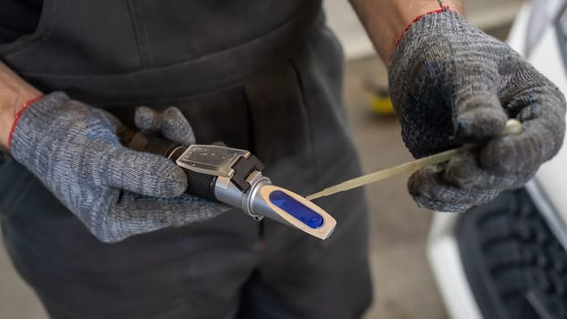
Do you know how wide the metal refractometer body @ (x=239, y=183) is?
The physical width of the metal refractometer body @ (x=239, y=183) comes out to 3cm.
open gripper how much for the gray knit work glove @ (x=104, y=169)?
The estimated width of the gray knit work glove @ (x=104, y=169) is 9cm.
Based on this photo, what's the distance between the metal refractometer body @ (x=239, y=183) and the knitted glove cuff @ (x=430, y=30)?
The actual distance between the metal refractometer body @ (x=239, y=183) and the knitted glove cuff @ (x=430, y=30) is close to 16cm.
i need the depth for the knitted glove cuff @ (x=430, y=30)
The knitted glove cuff @ (x=430, y=30) has a depth from the camera of 55cm.
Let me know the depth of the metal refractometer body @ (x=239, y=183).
The distance from the camera to the metal refractometer body @ (x=239, y=183) is 53cm.
